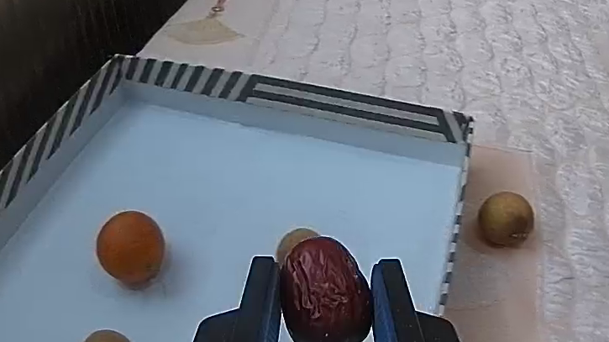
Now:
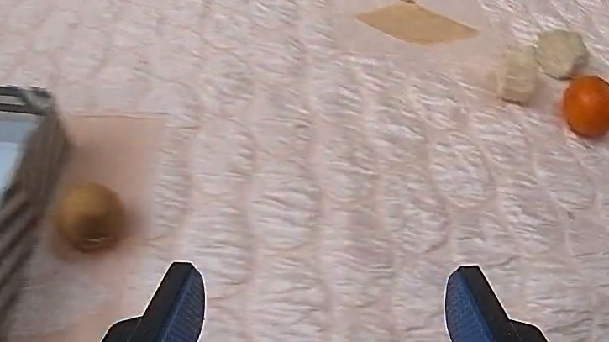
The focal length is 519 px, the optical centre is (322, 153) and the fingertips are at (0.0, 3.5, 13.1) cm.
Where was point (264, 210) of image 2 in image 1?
out of view
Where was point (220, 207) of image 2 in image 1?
[589, 224]
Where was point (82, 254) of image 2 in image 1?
[493, 248]
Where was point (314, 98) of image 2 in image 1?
out of view
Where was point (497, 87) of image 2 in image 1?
out of view
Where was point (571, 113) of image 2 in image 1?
out of view
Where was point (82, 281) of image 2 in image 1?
[501, 268]
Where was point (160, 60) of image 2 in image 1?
[510, 110]
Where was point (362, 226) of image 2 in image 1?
out of view
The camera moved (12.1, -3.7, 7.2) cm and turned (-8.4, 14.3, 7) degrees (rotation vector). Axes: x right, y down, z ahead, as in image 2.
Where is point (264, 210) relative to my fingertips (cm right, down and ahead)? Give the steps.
In image 1: out of view, so can't triangulate
Depth by eye ≈ 21.3 cm
Right of the camera = (x - centre x) · depth / focal length = (264 - 322) · 21.3 / 519 = -2.4 cm
Down from the camera = (y - centre y) · depth / focal length = (210 - 153) · 21.3 / 519 = 2.3 cm
From the fingertips = (right, down, depth) - fingertips = (-2.4, 2.3, 21.3) - (0.0, 3.5, 13.1) = (-2.4, -1.2, 8.2) cm
Between the fingers? no
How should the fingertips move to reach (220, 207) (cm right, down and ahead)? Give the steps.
In image 1: (589, 224)
Lens distortion: too large to triangulate
Depth by eye ≈ 21.1 cm
Right of the camera = (x - centre x) · depth / focal length = (220 - 322) · 21.1 / 519 = -4.1 cm
Down from the camera = (y - centre y) · depth / focal length = (207 - 153) · 21.1 / 519 = 2.2 cm
From the fingertips = (right, down, depth) - fingertips = (-4.1, 2.2, 21.1) - (0.0, 3.5, 13.1) = (-4.1, -1.3, 8.0) cm
Between the fingers? no
